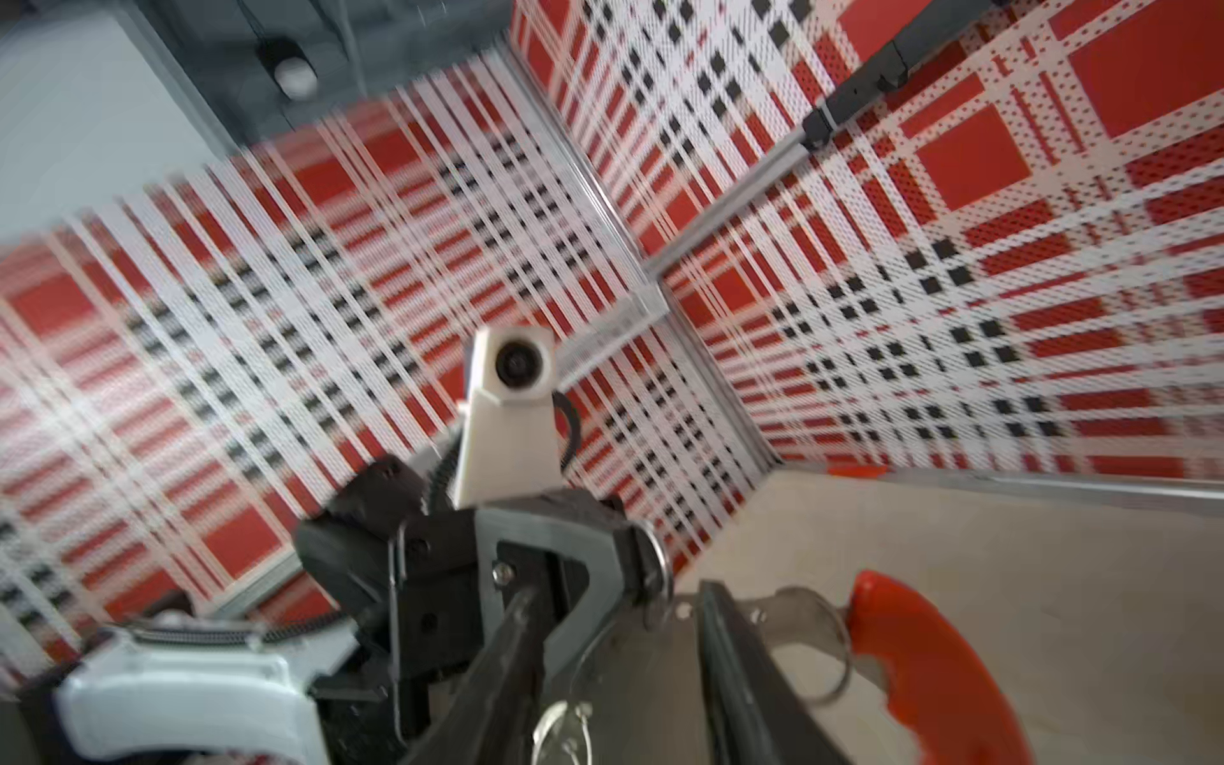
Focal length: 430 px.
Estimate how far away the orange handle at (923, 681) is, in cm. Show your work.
Actual size ≈ 2.7 cm
Endpoints: (887, 706), (972, 649)
Size in pixels = sqrt((972 - 887)^2 + (706 - 649)^2) = 102 px
Distance from the camera = focal length * actual size / size in pixels = 430 * 2.7 / 102 = 11.4 cm
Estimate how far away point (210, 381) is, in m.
0.62
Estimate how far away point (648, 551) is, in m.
0.11
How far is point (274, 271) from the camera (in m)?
0.66
